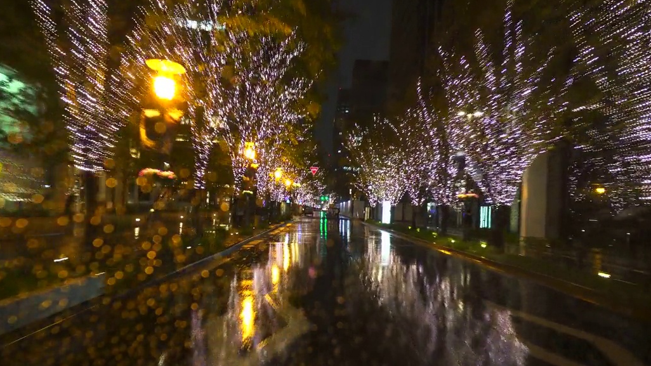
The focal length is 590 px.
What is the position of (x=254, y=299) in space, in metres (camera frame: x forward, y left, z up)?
(11.01, 1.32, -2.16)

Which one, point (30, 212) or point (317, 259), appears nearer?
point (30, 212)

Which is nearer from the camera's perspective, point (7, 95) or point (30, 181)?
point (7, 95)

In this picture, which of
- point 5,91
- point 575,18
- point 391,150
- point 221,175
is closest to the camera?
point 5,91

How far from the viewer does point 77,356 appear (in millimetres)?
6753

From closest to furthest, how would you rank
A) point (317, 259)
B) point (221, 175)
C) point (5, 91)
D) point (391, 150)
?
point (5, 91), point (317, 259), point (221, 175), point (391, 150)

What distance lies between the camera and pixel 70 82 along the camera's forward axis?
36.1 feet

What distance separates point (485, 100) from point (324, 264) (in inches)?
378

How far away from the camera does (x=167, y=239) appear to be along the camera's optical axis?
20460 millimetres

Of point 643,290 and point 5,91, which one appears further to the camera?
point 643,290

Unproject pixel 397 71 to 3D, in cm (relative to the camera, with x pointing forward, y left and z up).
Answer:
(6594, -796, 1230)

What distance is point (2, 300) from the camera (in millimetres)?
8278

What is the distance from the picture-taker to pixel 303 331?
326 inches

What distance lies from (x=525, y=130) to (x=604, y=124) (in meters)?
3.88

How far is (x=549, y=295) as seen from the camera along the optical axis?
13.0m

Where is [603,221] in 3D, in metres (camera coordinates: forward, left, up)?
(22.14, -10.23, -1.43)

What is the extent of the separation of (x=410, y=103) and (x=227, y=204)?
1275 centimetres

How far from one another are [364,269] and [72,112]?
873 cm

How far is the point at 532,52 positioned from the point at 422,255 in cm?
892

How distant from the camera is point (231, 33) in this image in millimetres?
14057

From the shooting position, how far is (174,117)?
15763 mm

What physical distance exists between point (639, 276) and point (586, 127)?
4.98 meters

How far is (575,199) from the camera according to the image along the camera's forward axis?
2653 centimetres
